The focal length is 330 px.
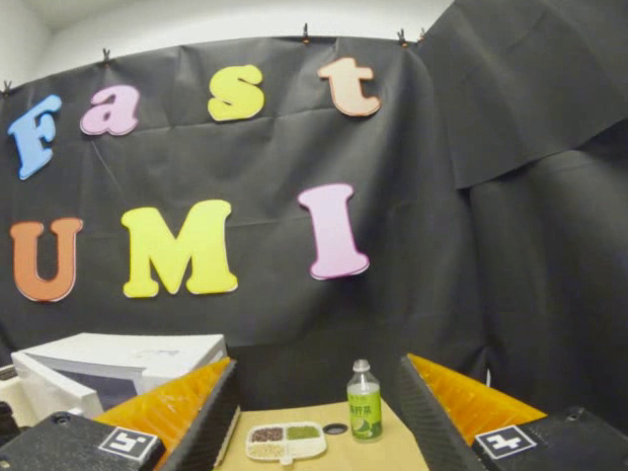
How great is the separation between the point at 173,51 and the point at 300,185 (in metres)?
0.827

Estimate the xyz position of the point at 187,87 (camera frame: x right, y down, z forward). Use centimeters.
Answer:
(-44.9, -59.9, 98.5)

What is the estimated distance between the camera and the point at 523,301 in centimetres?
68.3

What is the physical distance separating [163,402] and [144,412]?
0.037ft

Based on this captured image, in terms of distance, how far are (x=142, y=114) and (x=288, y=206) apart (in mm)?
649

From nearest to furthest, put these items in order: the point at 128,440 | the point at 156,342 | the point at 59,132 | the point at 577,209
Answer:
the point at 128,440, the point at 577,209, the point at 156,342, the point at 59,132

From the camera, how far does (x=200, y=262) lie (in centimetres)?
91.0

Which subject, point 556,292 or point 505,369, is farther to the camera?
point 505,369

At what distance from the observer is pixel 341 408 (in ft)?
2.384

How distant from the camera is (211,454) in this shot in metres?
0.089

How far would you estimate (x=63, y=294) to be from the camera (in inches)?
31.43

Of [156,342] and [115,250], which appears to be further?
[115,250]

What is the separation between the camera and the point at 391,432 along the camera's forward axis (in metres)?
0.557

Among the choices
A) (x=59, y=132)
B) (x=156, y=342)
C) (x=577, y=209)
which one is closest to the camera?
(x=577, y=209)

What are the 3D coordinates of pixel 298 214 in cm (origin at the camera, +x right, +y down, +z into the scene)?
(-4.6, -7.1, 95.5)

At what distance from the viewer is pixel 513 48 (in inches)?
23.66

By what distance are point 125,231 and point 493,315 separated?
1146 millimetres

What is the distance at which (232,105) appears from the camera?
0.996 m

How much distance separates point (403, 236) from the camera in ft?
3.135

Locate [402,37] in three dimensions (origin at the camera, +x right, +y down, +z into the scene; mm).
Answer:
(384, -951, 1104)

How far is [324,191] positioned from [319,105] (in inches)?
13.94

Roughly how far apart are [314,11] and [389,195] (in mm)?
1555
